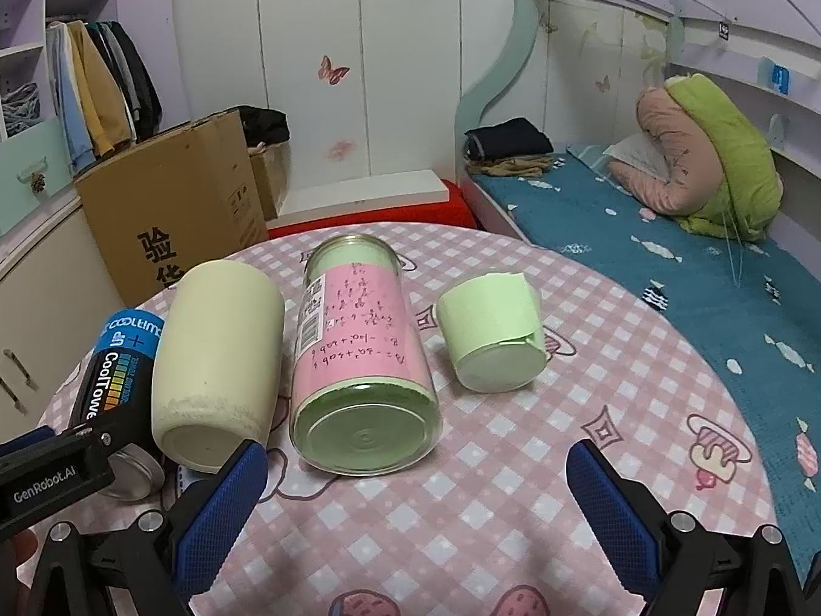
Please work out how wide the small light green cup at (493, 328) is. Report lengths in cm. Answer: 5.1 cm
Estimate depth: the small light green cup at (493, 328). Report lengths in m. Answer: 0.182 m
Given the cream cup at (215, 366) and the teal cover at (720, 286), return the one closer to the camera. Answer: The cream cup
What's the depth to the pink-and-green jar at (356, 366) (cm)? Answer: 14.6 cm
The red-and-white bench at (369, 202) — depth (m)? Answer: 1.282 m
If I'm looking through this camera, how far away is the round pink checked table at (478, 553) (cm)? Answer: 14.6 cm
